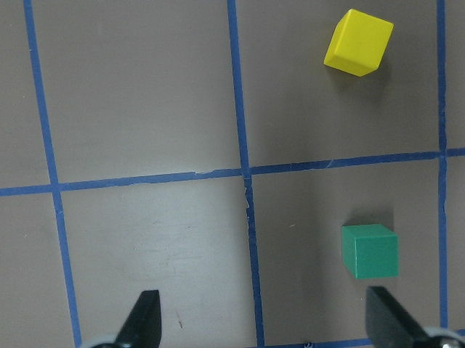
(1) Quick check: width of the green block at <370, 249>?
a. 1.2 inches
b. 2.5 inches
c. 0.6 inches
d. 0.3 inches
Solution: b
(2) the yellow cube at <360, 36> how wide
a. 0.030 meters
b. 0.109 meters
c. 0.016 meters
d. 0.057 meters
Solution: d
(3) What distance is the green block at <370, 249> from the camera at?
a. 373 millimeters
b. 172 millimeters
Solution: a
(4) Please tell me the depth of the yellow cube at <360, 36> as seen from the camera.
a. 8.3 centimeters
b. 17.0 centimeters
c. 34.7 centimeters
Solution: c
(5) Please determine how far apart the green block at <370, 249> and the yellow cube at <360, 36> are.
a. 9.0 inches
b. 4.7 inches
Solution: a
